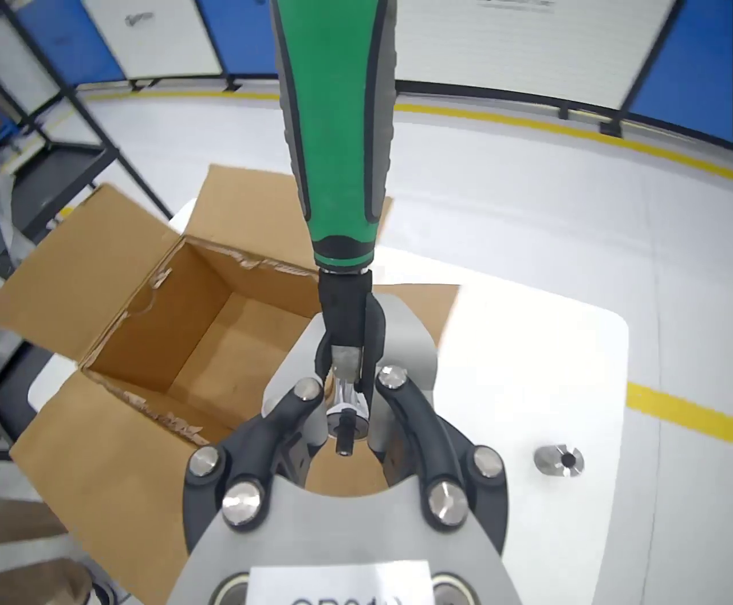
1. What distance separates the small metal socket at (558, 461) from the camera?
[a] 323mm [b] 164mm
a
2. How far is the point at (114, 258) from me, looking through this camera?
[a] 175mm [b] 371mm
b
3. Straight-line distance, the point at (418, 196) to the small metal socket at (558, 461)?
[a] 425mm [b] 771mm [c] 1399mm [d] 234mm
c
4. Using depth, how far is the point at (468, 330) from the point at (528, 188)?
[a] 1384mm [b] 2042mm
a
